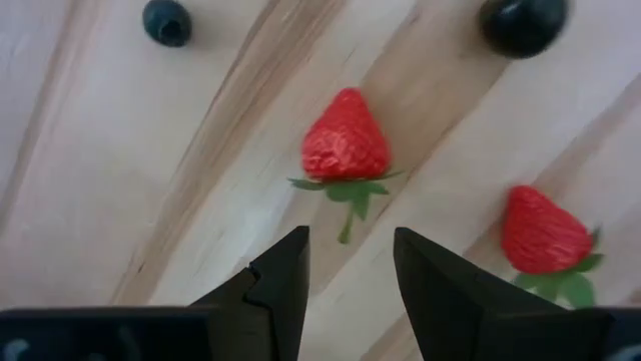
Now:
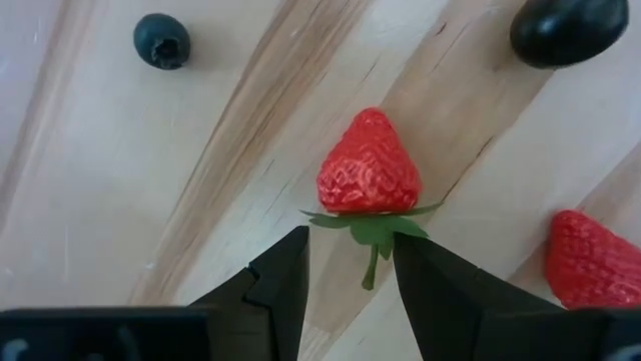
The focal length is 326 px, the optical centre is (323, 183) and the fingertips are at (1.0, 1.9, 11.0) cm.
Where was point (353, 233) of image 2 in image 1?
[330, 193]
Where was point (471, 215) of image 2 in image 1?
[438, 186]
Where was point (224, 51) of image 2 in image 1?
[222, 34]
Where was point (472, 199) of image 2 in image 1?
[439, 172]
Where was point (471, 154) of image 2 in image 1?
[439, 131]
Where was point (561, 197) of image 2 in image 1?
[518, 172]
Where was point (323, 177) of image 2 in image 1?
[305, 147]
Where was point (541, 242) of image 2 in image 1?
[499, 213]
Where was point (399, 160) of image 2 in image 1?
[370, 132]
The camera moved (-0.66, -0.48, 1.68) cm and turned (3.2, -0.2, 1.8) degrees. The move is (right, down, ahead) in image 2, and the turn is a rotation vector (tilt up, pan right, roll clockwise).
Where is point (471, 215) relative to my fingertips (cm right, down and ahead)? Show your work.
In image 1: (438, 186)
Lens distortion: small
With the camera's turn undone = (438, 186) rotated by (-3.2, 0.2, -1.8) degrees = (440, 201)
Disparity in x = 440 - 471 = -31 px
Pixels from centre = 440 - 323 = 117 px
Depth = (focal length * move right - pixels from centre * move ahead) / disparity = (326 * (-0.66) - 117 * 1.68) / (-31) = (-215.16 - 196.56) / (-31) = -411.72 / (-31) = 13.3 cm
Right of the camera = (x - centre x) * depth / focal length = (471 - 323) * 13.3 / 326 = 6.0 cm
Down from the camera = (y - centre y) * depth / focal length = (215 - 183) * 13.3 / 326 = 1.3 cm
Offset = (right, down, depth) - fingertips = (6.0, 1.3, 13.3) - (1.0, 1.9, 11.0) = (5.0, -0.6, 2.3) cm
Is that point where the fingertips would close? no
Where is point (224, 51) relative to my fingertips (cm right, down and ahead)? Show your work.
In image 1: (222, 34)
Lens distortion: small
With the camera's turn undone = (222, 34) rotated by (-3.2, 0.2, -1.8) degrees = (221, 59)
Disparity in y = 59 - 51 = 8 px, too small to triangulate
Depth: about 12.2 cm
Right of the camera = (x - centre x) * depth / focal length = (224 - 323) * 12.2 / 326 = -3.7 cm
Down from the camera = (y - centre y) * depth / focal length = (51 - 183) * 12.2 / 326 = -4.9 cm
Offset = (right, down, depth) - fingertips = (-3.7, -4.9, 12.2) - (1.0, 1.9, 11.0) = (-4.7, -6.8, 1.2) cm
Is that point where the fingertips would close? no
